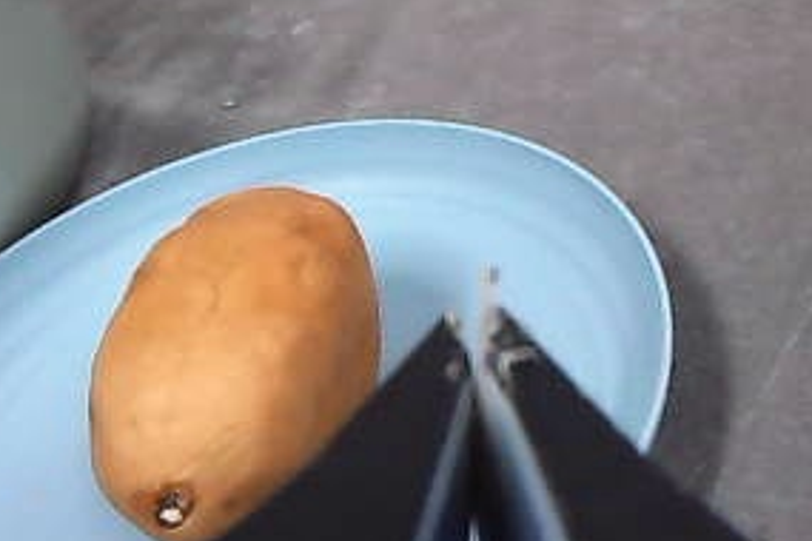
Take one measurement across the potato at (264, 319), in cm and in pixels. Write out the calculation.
Actual size ≈ 7.7 cm
Opposite edges: (101, 483), (355, 229)
Size in pixels = sqrt((355 - 101)^2 + (483 - 229)^2) = 359 px
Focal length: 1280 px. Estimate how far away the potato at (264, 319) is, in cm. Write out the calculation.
Distance from the camera = focal length * actual size / size in pixels = 1280 * 7.7 / 359 = 27.5 cm
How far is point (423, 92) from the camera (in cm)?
43.5
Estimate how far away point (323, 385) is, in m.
0.264
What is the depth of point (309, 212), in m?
0.295
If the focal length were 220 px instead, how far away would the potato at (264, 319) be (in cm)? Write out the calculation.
Distance from the camera = focal length * actual size / size in pixels = 220 * 7.7 / 359 = 4.7 cm
